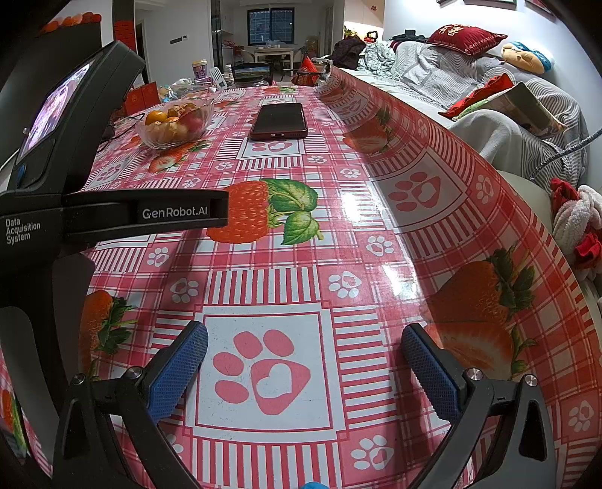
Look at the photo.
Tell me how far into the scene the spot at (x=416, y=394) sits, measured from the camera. ~9 centimeters
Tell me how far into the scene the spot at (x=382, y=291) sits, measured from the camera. ~13 centimeters
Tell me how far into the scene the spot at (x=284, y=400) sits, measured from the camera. ~9 centimeters
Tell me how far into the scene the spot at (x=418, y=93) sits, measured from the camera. ~124 centimeters
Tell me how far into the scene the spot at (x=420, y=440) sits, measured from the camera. ~7 centimeters
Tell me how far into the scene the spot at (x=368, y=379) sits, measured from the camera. ~10 centimeters
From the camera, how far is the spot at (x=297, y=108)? ~33 centimeters
